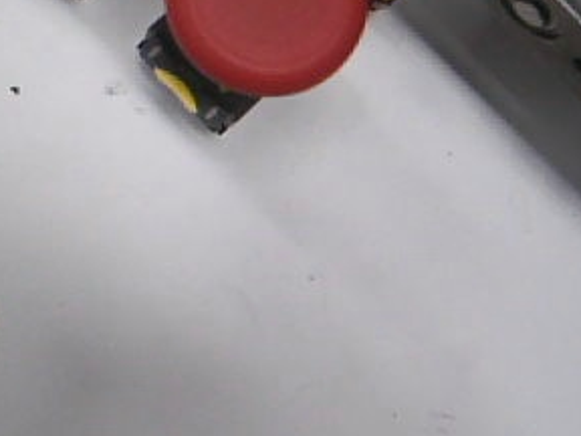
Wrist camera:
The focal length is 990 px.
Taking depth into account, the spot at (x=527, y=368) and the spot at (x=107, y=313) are 4.3 inches apart.
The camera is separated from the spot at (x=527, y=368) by 10.5 inches.
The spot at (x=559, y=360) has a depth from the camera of 10.6 inches.
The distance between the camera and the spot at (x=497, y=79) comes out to 10.5 inches.
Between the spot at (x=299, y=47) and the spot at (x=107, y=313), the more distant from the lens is the spot at (x=107, y=313).
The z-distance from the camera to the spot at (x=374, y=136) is 10.2 inches.
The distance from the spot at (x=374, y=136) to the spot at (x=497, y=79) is 1.5 inches.
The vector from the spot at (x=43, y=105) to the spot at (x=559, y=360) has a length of 5.9 inches.
